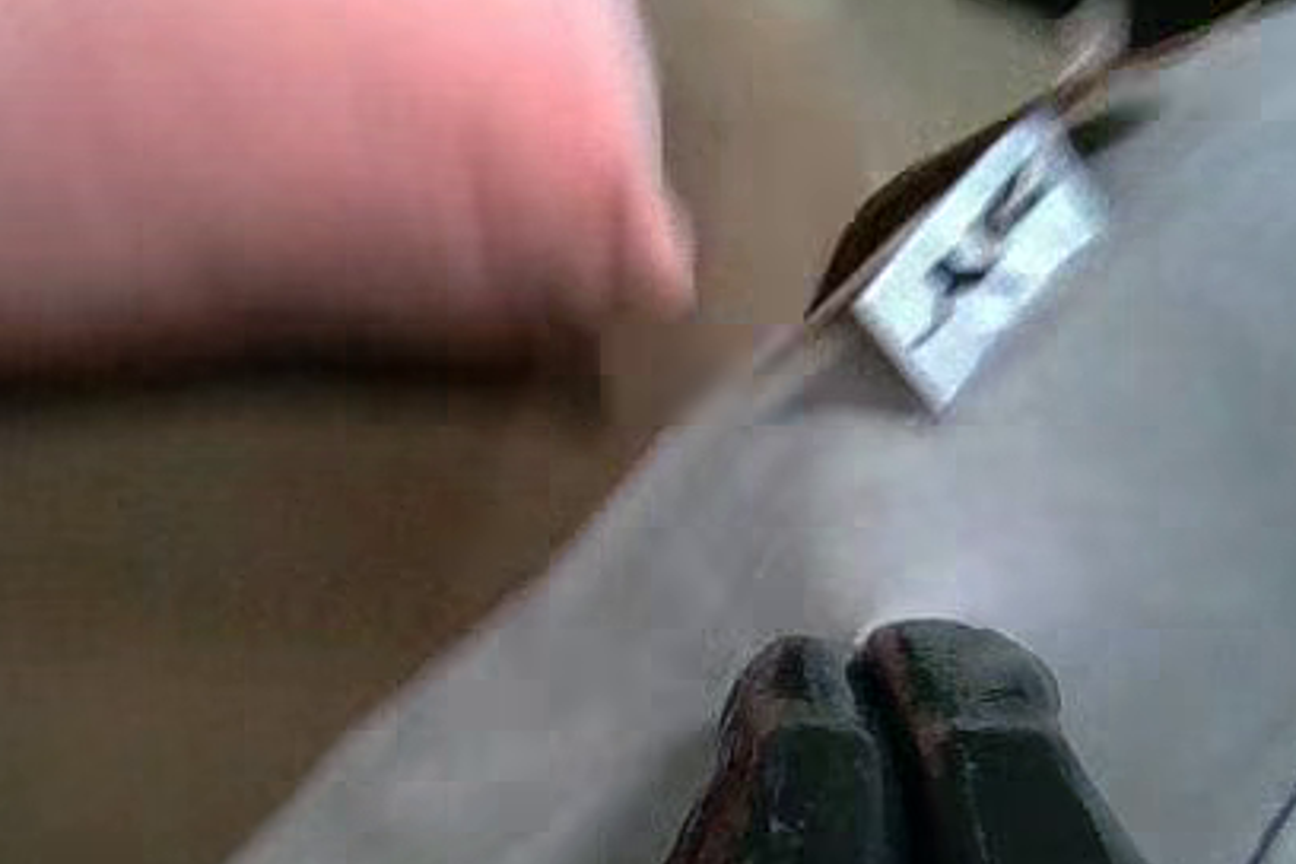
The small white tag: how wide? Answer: 1.3 centimetres
